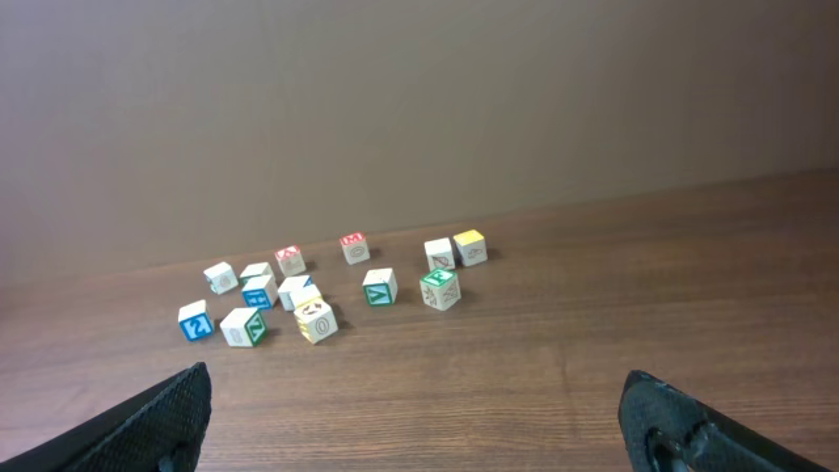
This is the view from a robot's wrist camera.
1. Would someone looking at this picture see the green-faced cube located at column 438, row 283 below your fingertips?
No.
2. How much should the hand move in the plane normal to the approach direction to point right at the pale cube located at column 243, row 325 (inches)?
7.0in to the left, then 7.6in down.
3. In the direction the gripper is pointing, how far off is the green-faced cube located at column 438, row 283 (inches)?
About 11.9in.
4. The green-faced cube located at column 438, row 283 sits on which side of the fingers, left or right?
Right.
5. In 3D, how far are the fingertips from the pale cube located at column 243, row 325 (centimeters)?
About 38.8cm.
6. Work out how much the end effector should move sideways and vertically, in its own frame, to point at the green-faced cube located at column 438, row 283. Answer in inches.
0.8in to the right, then 6.1in down.
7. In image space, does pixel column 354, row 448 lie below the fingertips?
Yes.
